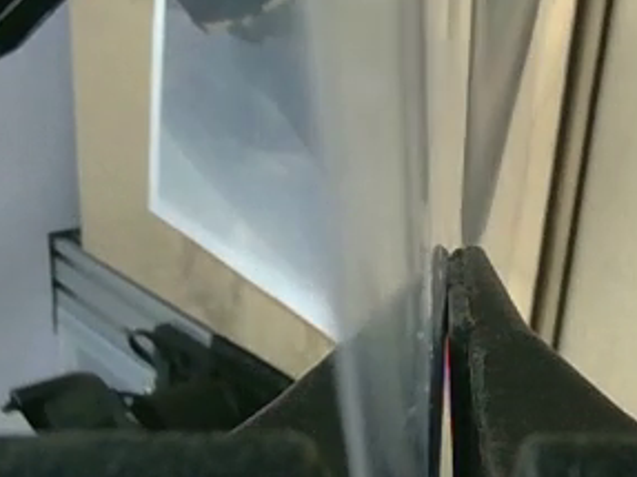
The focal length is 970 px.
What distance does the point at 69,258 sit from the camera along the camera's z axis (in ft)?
2.944

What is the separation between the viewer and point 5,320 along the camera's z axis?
913 millimetres

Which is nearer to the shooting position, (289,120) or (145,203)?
(289,120)

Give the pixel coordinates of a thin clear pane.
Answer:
(385,58)

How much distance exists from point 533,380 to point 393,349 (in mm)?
17

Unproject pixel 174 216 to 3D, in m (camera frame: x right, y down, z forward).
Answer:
(-0.103, -0.018, 0.732)

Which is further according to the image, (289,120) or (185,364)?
(185,364)

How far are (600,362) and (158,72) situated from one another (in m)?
0.404

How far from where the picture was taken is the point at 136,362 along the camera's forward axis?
2.667ft

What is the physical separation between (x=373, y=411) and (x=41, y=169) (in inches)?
33.09

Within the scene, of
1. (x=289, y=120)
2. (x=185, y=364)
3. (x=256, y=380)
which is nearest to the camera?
(x=289, y=120)

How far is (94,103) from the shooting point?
806 millimetres

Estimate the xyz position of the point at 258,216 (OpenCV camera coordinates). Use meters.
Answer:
(-0.037, -0.015, 0.640)

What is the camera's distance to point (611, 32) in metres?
0.394

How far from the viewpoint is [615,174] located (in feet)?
1.340

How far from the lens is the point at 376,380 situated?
0.093 m

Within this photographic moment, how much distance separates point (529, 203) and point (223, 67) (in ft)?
0.876

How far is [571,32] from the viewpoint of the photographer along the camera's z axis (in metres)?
0.411
